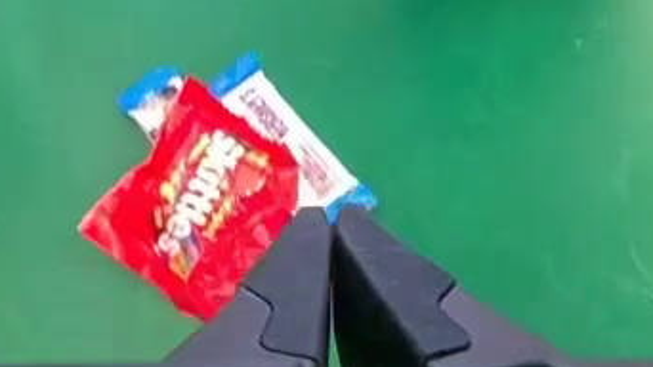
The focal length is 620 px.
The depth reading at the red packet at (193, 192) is 25.0 cm.
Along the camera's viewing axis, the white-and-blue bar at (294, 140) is 27.1 cm out.
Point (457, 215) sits 26.3 cm from the camera.
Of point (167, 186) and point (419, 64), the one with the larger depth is point (419, 64).
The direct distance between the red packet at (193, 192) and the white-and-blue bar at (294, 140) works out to 5.1 cm.
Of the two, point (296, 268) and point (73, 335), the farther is point (73, 335).
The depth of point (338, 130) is 28.1 cm.
